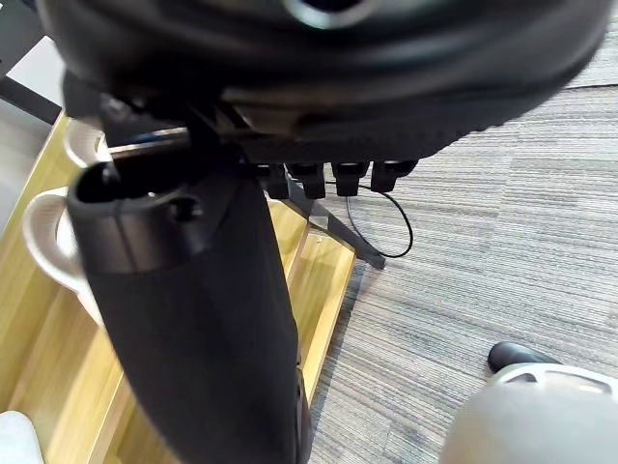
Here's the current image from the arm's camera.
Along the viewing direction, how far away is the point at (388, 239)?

0.635m

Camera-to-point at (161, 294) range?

0.043m

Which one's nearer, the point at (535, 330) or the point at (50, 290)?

The point at (50, 290)

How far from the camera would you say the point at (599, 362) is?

0.406m

